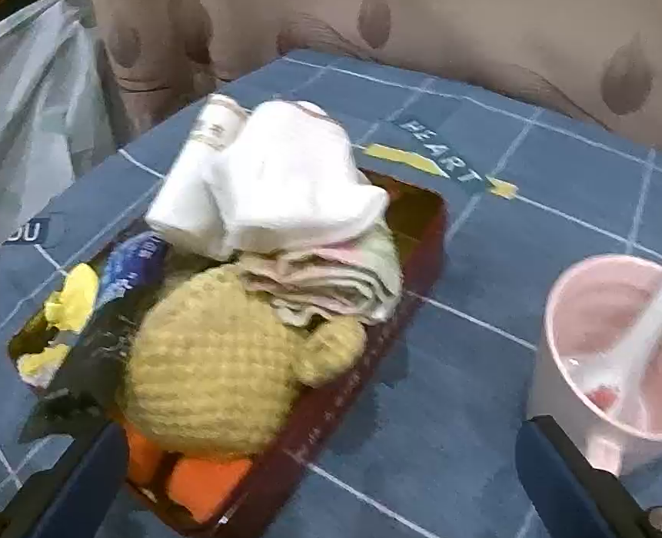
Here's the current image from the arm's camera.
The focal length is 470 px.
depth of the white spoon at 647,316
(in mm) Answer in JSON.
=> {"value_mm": 193}
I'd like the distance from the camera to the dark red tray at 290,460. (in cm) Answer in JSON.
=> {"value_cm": 20.1}
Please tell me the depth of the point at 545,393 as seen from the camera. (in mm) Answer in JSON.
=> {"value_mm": 183}
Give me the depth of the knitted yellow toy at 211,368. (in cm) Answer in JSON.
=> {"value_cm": 18.7}
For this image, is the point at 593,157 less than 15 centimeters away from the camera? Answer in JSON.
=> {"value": false}
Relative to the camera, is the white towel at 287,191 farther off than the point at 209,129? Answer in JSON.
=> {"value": false}
